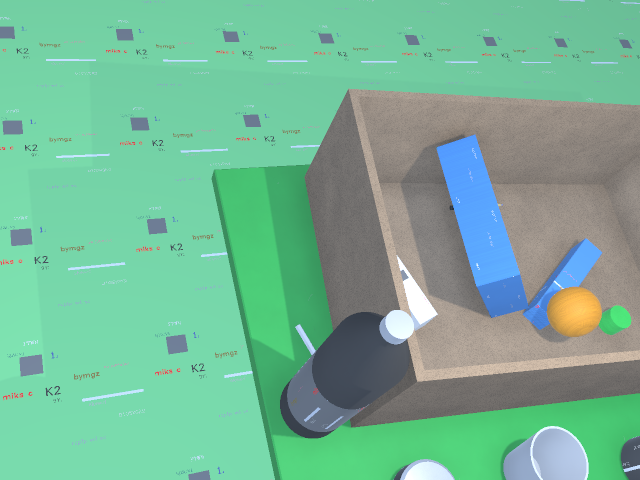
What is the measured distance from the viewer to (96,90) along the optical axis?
6.671 ft

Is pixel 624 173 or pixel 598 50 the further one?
pixel 598 50

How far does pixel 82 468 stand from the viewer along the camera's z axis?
1.554 meters

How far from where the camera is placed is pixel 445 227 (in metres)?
1.131

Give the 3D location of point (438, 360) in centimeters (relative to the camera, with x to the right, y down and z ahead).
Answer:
(17.5, 17.8, 101.2)

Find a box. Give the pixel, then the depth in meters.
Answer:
(563,278), 1.098 meters

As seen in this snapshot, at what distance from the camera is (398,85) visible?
7.894ft

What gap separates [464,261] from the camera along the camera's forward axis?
3.642 ft

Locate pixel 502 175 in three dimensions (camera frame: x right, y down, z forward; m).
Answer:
(0.315, -0.111, 1.185)

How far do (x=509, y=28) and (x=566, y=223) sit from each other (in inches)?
69.00

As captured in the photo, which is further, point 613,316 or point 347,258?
point 613,316

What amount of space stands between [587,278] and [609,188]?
0.685 ft

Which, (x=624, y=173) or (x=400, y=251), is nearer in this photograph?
(x=400, y=251)

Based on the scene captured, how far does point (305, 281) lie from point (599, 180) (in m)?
0.620

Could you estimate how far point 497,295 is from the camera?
3.205ft

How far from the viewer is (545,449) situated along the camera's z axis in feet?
3.148

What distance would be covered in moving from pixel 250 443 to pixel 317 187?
88.5 centimetres

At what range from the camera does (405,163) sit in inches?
43.01
